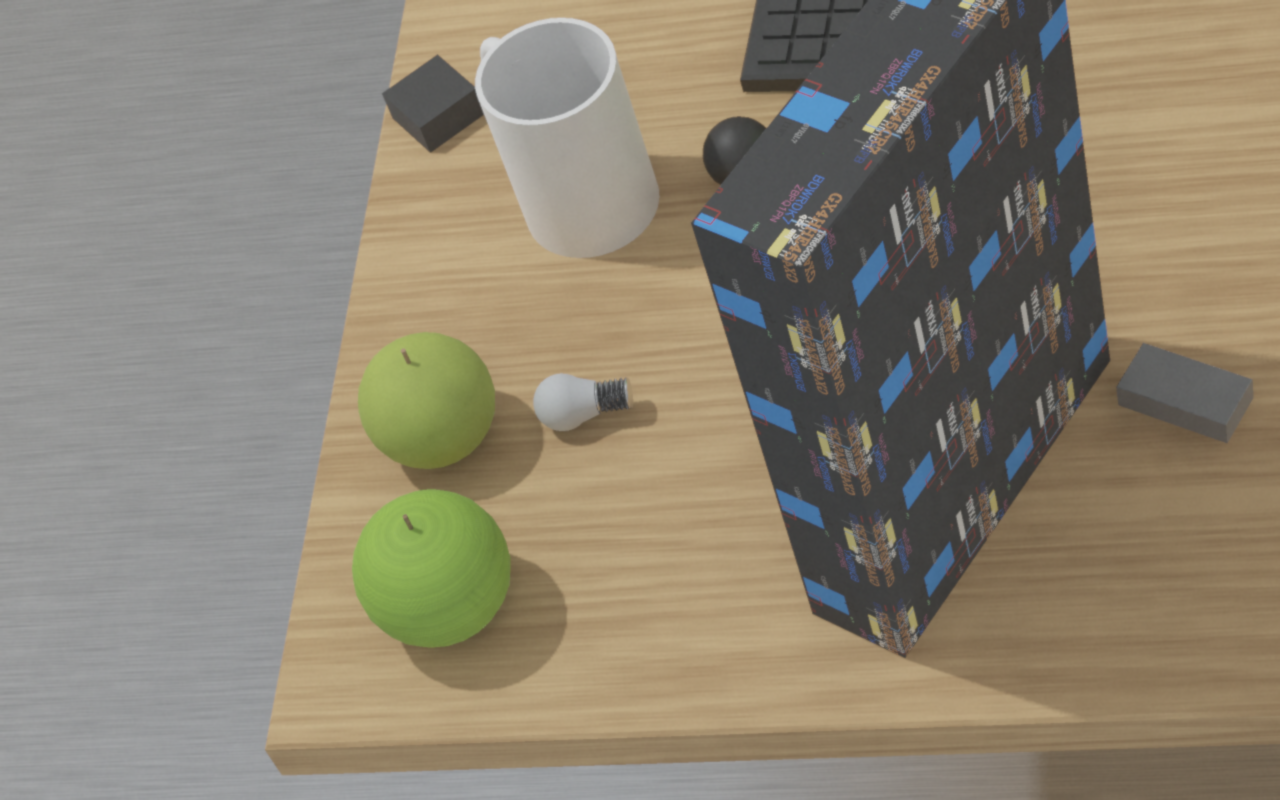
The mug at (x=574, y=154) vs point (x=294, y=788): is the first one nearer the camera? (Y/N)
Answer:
Y
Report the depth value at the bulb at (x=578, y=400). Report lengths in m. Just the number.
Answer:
1.33
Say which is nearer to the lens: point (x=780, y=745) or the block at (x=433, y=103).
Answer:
point (x=780, y=745)
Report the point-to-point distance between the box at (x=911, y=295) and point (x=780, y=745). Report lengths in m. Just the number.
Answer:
0.25
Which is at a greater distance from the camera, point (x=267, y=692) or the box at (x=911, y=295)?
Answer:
point (x=267, y=692)
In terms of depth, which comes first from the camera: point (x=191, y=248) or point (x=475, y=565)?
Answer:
point (x=475, y=565)
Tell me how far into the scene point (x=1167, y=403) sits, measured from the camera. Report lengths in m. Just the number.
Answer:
1.26
